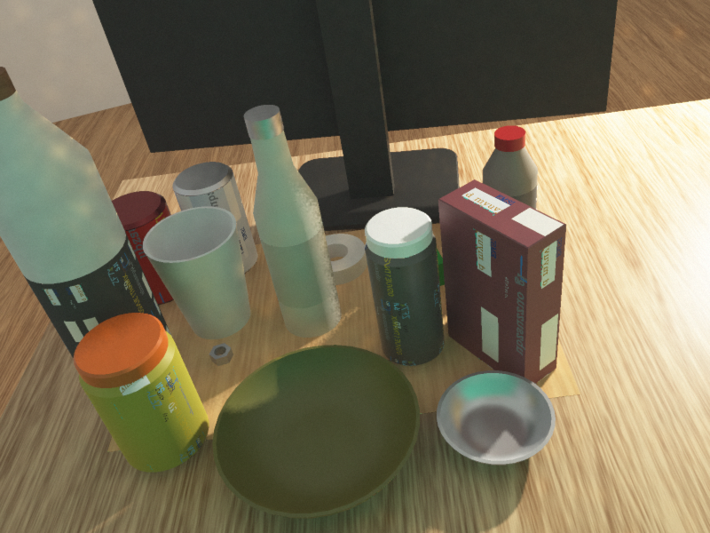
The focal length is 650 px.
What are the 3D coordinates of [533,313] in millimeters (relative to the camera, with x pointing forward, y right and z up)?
(507, 140, -37)

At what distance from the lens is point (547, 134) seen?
2.951 ft

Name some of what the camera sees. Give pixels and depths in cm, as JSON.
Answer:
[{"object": "jar", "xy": [142, 391], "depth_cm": 48.7}, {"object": "cup", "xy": [206, 275], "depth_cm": 60.7}, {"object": "bowl", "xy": [316, 431], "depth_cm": 55.4}, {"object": "bottle", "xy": [291, 231], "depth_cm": 57.0}]

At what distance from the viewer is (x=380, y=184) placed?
80.6 centimetres

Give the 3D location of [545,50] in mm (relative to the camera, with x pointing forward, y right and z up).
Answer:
(710, 209, 237)

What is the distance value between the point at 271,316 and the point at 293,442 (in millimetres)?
171

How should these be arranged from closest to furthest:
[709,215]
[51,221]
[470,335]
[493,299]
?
1. [51,221]
2. [493,299]
3. [470,335]
4. [709,215]

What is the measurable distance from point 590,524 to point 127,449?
362mm

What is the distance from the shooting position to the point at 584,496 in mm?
477

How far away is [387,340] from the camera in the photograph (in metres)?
0.587

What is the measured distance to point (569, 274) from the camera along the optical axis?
66.8cm

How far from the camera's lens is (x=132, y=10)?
28.42 inches

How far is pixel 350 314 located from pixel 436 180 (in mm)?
250

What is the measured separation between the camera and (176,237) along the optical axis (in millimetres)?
663

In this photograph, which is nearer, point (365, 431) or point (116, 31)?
point (365, 431)

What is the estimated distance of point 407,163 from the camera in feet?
2.859

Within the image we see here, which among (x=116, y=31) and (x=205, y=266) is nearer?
(x=205, y=266)

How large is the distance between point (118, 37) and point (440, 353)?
1.677 feet
